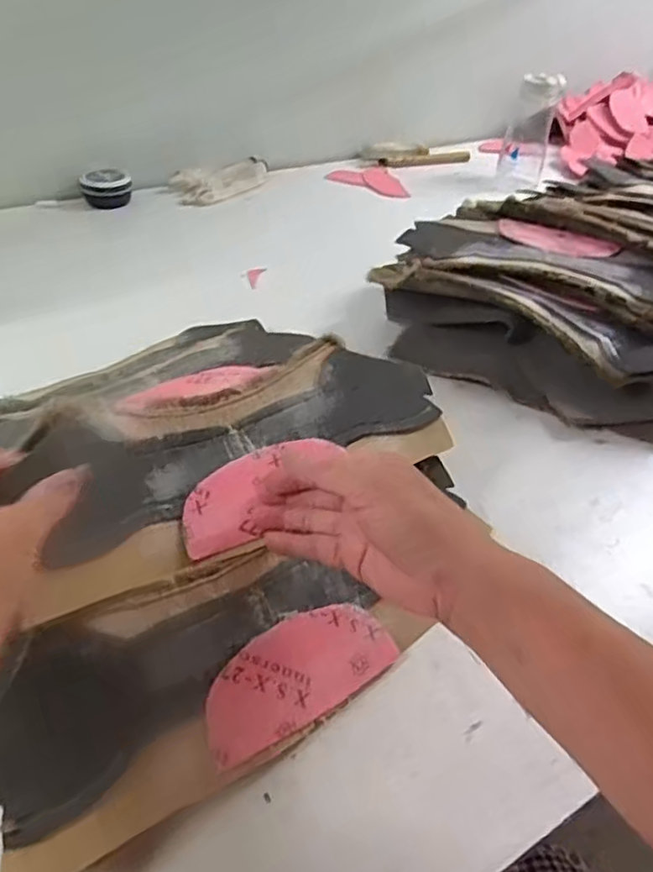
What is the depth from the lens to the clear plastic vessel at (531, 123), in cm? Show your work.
Edges: (548, 74), (516, 187)
True size across the line of sight ≈ 20.2 cm
Size in pixels = √((548 − 516)² + (187 − 74)²) = 117 px
Focal length ≈ 650 px
Distance = focal length × true size / size in pixels = 650 × 20.2 / 117 = 112.2 cm
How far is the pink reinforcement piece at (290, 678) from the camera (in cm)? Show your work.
Edges: (208, 741), (384, 628)
True size across the line of sight ≈ 12.9 cm
Size in pixels = √((384 − 208)² + (741 − 628)²) = 209 px
Distance = focal length × true size / size in pixels = 650 × 12.9 / 209 = 40.1 cm
